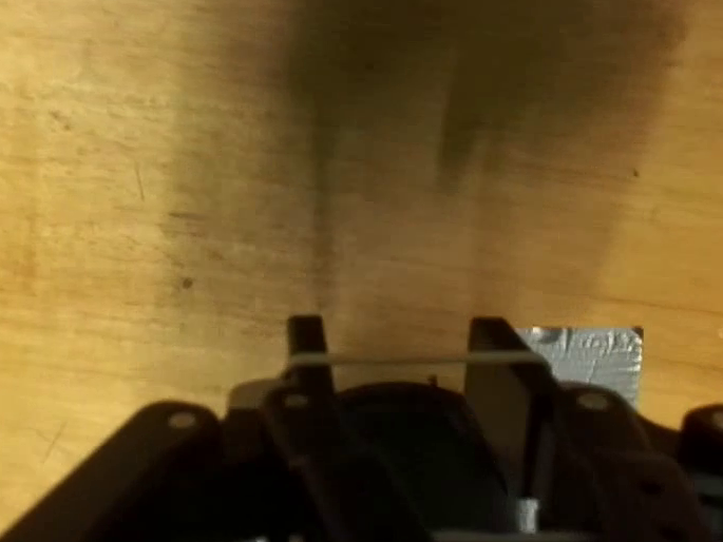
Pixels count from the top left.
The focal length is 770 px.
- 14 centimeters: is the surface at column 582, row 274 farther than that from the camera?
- yes
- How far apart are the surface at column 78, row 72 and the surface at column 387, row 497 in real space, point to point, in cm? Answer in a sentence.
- From the surface at column 78, row 72 to the surface at column 387, row 497 it is 19.2 centimeters.
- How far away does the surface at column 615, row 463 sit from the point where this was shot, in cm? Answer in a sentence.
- Relative to the camera, the surface at column 615, row 463 sits at a depth of 10.8 centimeters.
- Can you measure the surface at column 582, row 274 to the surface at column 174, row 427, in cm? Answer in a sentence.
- The distance of the surface at column 582, row 274 from the surface at column 174, row 427 is about 18.9 centimeters.
